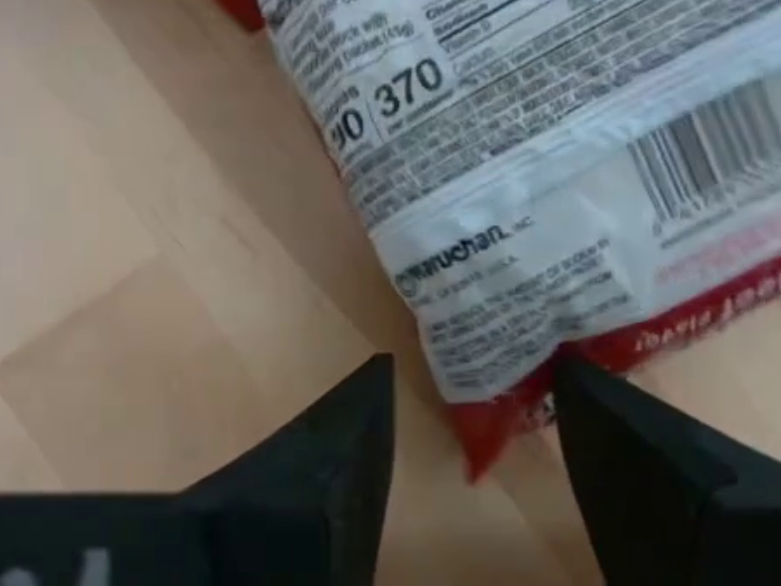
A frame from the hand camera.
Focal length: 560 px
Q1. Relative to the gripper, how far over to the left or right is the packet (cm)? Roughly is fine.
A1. Right 2 centimeters.

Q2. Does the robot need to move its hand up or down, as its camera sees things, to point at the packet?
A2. Up.

